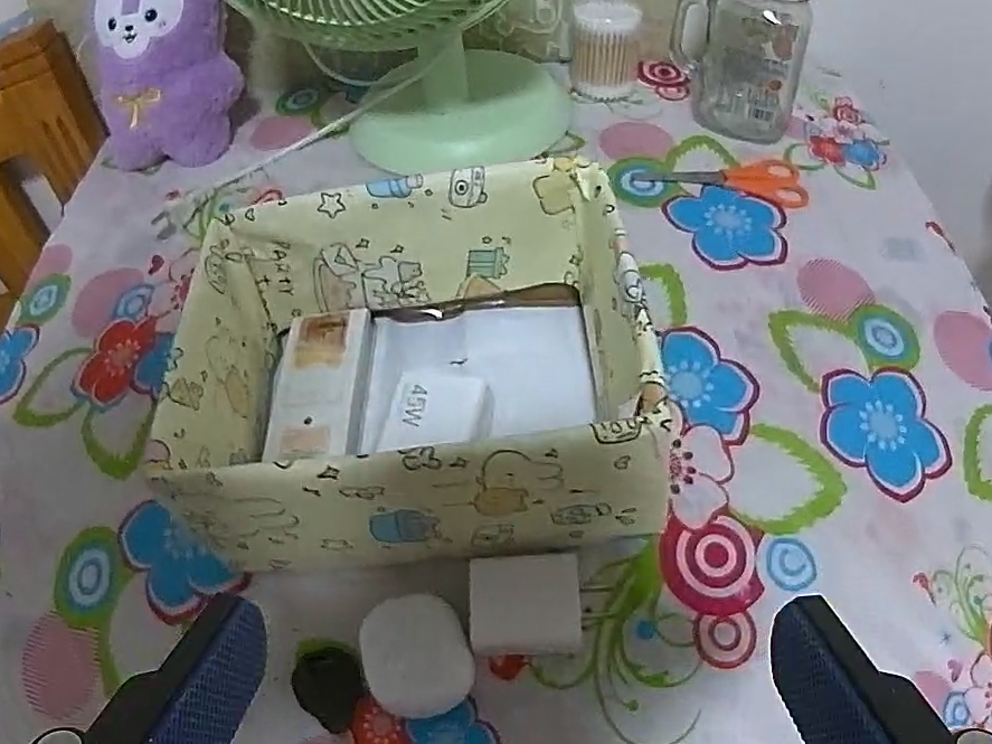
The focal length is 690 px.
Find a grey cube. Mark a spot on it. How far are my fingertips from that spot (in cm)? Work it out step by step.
Where the fingertips would meet: pixel (523, 605), depth ≈ 12.9 cm
Grey cube: pixel (523, 602), depth ≈ 27.6 cm
Ahead = object depth − fingertip depth = 27.6 − 12.9 = 14.7 cm
Right of the fingertips ≈ 0.1 cm
Down from the fingertips ≈ 4.0 cm
Distance = √(ahead² + right² + down²) = √(14.7² + 0.1² + 4.0²) = 15.2 cm
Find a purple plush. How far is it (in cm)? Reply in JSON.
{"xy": [160, 43], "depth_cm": 42.4}
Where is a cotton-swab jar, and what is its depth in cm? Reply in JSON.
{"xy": [607, 48], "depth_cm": 48.1}
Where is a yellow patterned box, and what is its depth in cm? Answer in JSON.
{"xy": [412, 512], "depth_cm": 25.8}
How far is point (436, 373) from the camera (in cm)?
36.2
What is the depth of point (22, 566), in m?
0.314
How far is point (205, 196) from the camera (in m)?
0.470
